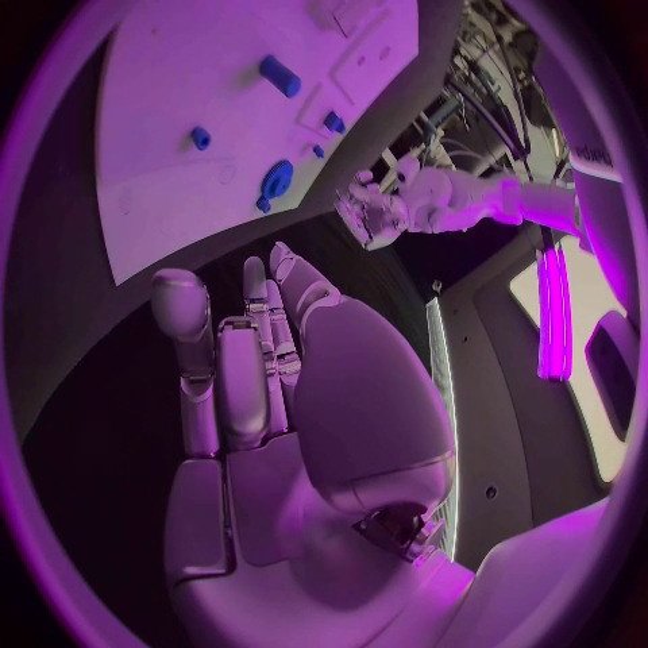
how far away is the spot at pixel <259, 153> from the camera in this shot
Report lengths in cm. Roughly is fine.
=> 18 cm
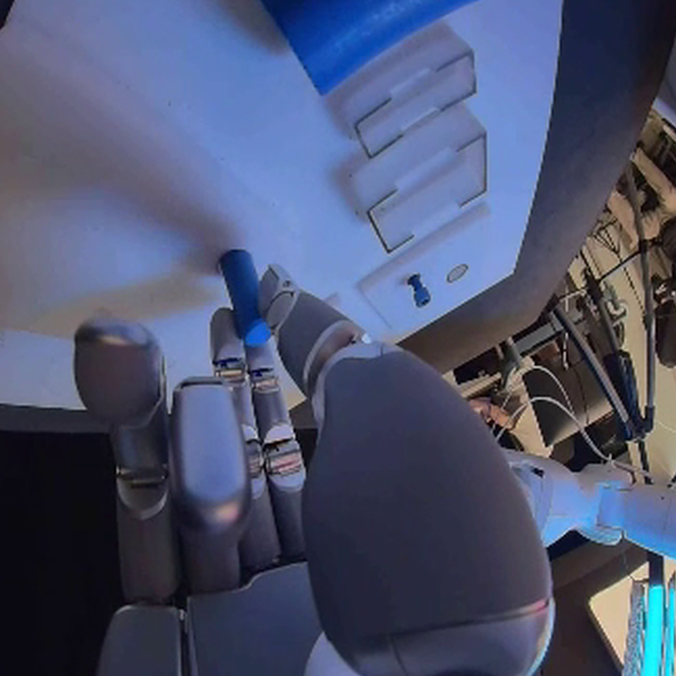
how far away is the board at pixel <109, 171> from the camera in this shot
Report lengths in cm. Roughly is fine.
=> 8 cm
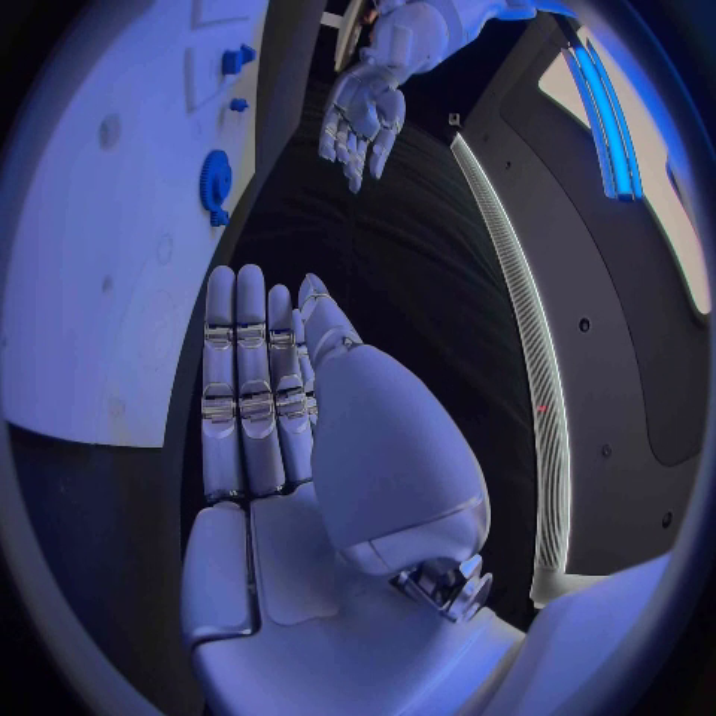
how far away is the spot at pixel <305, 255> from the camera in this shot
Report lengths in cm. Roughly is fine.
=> 73 cm
